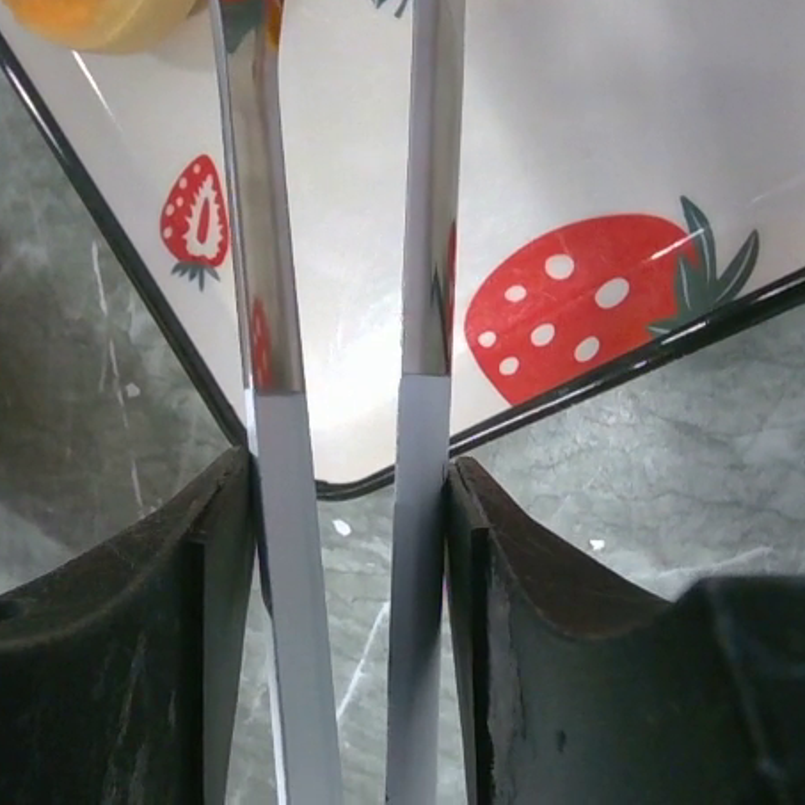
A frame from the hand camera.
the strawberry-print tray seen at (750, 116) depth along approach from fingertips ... 2.6 in
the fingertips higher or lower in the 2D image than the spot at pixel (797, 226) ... lower
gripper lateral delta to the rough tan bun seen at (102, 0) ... left 2.7 in
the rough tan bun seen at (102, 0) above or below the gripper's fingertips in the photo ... above
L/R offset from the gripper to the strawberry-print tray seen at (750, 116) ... right 3.3 in
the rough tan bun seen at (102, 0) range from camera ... 8.0 in
